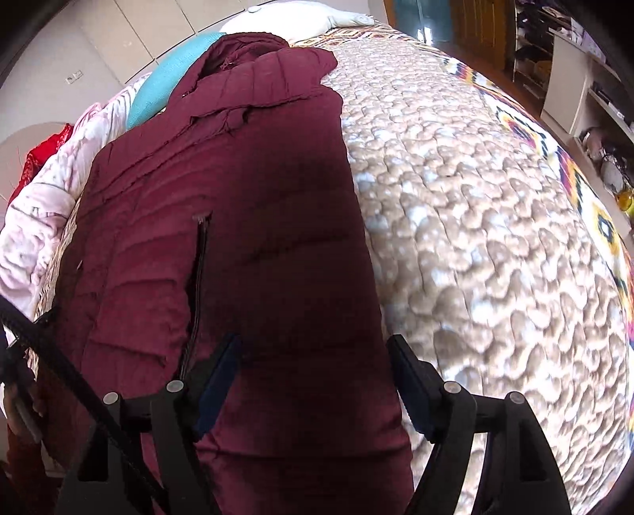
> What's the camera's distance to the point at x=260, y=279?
123 mm
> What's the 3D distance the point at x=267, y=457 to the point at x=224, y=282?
94 mm
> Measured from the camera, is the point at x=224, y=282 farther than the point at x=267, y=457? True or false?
True
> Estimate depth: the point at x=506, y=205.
120 mm
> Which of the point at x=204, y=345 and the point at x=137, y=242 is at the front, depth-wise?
The point at x=204, y=345
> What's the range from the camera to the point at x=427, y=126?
166 mm
